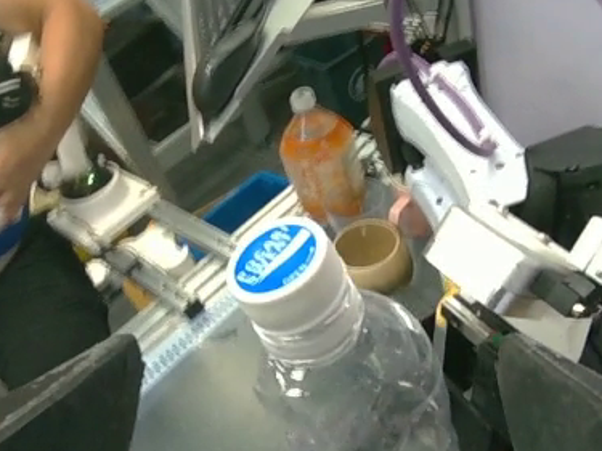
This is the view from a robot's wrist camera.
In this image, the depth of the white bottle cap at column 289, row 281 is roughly 16 centimetres.
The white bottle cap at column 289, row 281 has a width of 3 centimetres.
